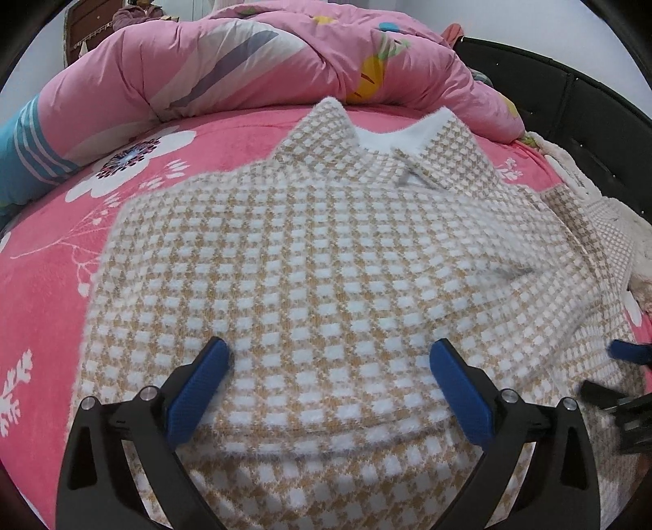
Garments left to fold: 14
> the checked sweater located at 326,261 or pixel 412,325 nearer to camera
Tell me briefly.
Pixel 412,325, it seems.
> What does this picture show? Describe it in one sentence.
A beige and white checked garment lies on a pink floral bedsheet, with a bunched-up pink quilt behind it and dark gripper fingers with blue pads in front.
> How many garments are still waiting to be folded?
14 garments.
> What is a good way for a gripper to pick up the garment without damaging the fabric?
Pinch a fold gently, lift slowly.
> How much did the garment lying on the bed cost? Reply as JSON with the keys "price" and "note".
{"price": null, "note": "The photo can't show what the garment cost."}
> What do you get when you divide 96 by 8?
Dividing 96 by 8 gives 12.
